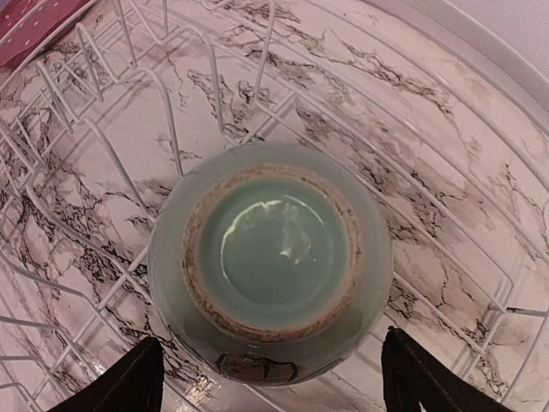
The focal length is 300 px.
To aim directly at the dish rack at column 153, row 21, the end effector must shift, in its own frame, up.
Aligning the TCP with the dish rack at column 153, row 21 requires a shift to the left.
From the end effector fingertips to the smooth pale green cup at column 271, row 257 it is 3.8 cm.
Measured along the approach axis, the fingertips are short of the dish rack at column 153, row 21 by 20.8 cm.
